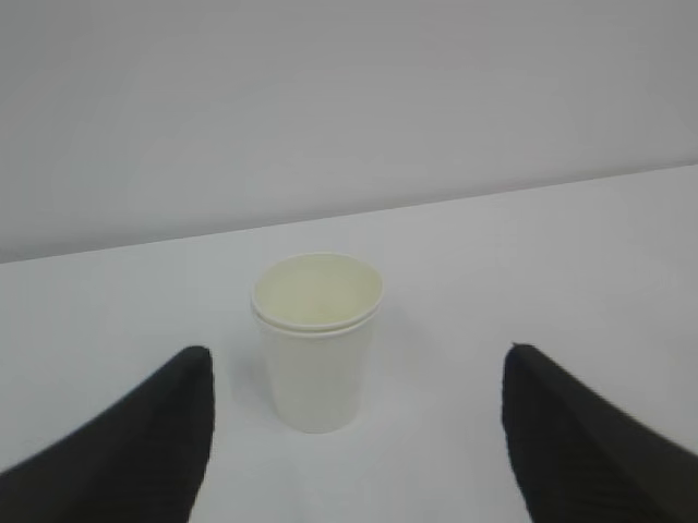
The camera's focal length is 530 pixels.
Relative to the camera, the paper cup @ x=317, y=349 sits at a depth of 27.0 cm.
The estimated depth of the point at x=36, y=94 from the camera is 43.4 cm.
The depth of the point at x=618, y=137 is 64.6 cm.
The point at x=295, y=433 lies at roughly 31.5 cm from the camera.
